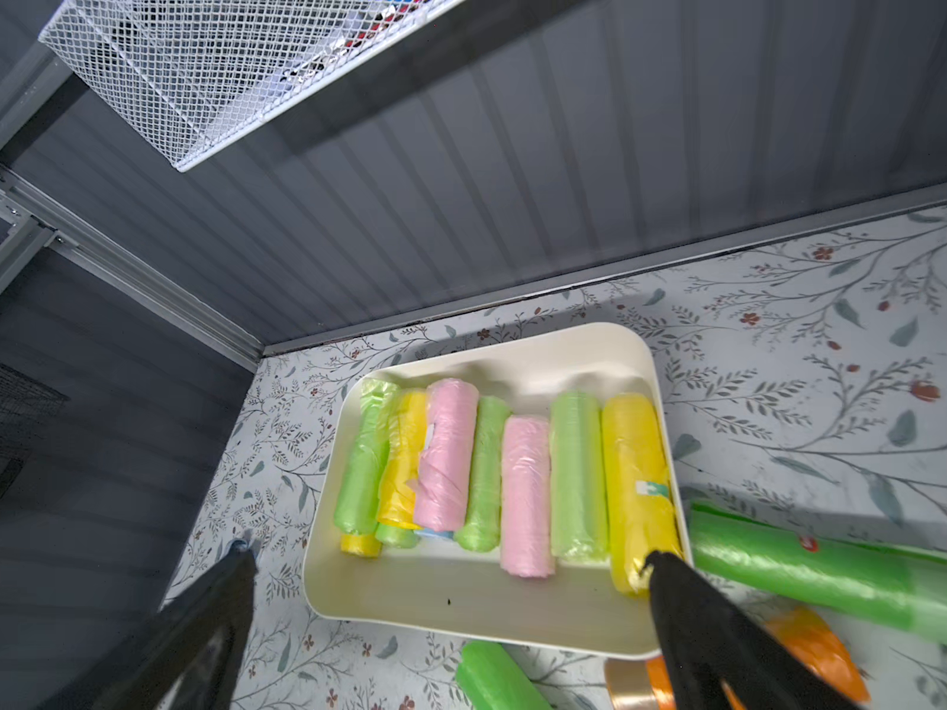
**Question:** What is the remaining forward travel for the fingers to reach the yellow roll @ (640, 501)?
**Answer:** about 7.0in

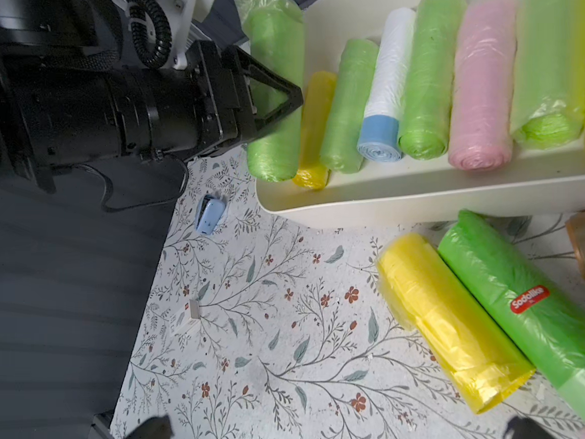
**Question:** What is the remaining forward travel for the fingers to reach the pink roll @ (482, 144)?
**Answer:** about 8.3in

